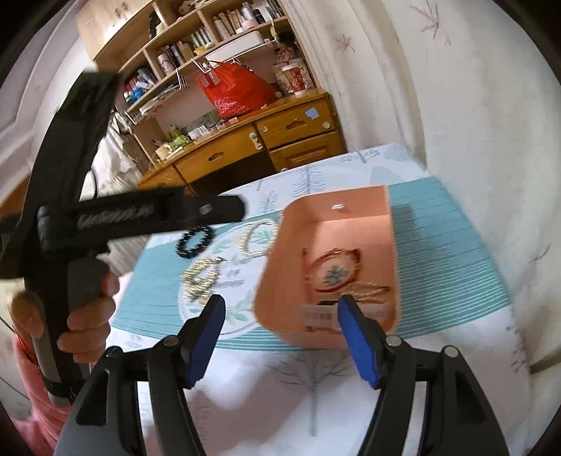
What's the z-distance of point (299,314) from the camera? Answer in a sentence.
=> The distance between the lens and point (299,314) is 21.4 cm.
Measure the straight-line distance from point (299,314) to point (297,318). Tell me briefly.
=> Straight-line distance, point (299,314) to point (297,318): 0.5 cm.
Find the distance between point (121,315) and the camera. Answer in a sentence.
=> The camera is separated from point (121,315) by 34.9 cm.
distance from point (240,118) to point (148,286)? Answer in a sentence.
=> Point (148,286) lies at a distance from point (240,118) of about 91.6 cm.
